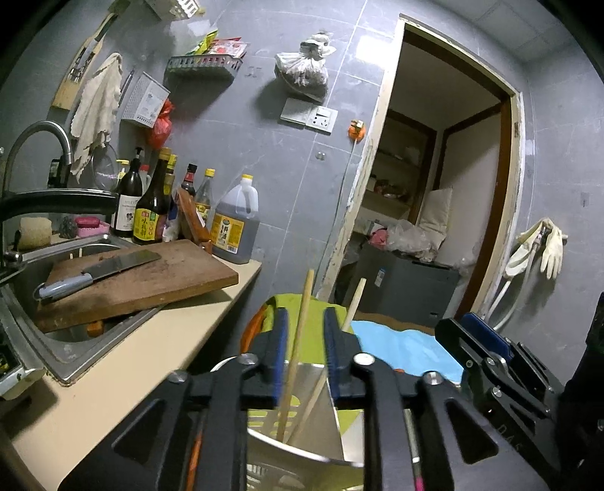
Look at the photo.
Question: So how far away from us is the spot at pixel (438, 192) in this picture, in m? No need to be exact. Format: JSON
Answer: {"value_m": 1.53}

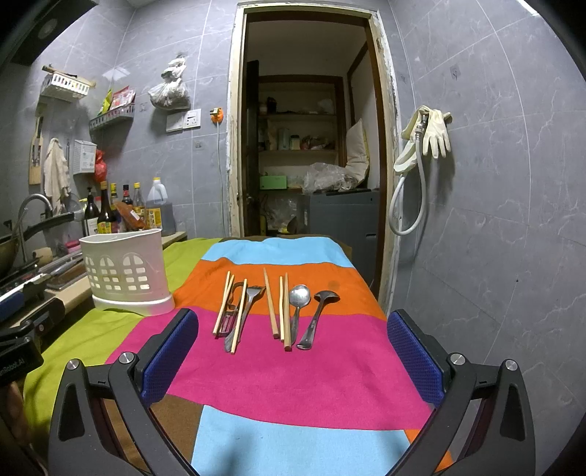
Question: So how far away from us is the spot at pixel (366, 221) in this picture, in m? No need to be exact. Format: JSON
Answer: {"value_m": 1.34}

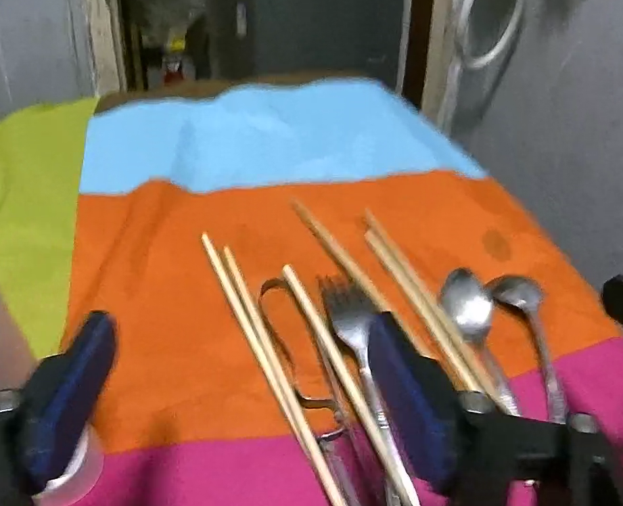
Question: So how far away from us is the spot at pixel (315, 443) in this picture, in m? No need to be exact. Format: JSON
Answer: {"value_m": 0.17}

